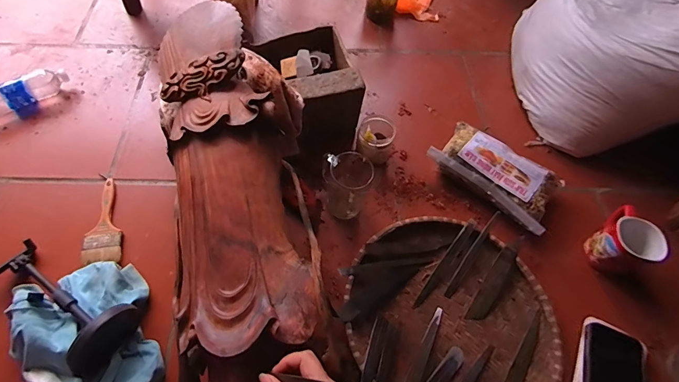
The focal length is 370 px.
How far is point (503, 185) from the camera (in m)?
0.685
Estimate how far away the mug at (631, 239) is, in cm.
63.0
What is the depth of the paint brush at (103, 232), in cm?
69.9
